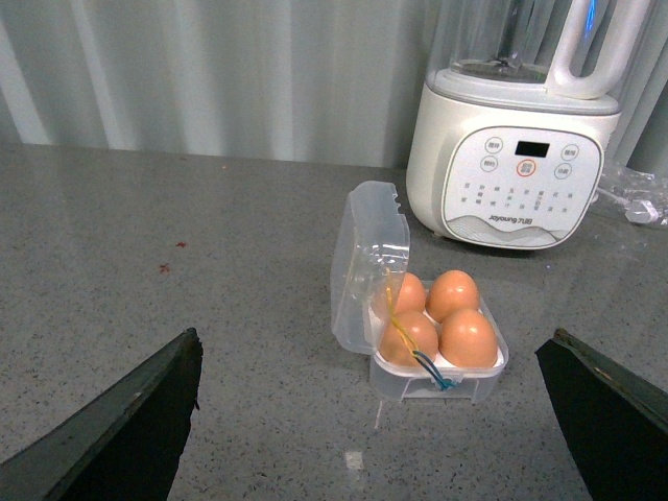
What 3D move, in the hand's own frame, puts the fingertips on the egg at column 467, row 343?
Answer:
right: 82 mm, down: 124 mm, forward: 138 mm
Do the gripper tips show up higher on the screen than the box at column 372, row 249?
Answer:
no
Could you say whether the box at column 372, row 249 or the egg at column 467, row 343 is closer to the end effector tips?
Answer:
the box
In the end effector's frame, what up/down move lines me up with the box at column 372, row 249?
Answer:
down: 51 mm
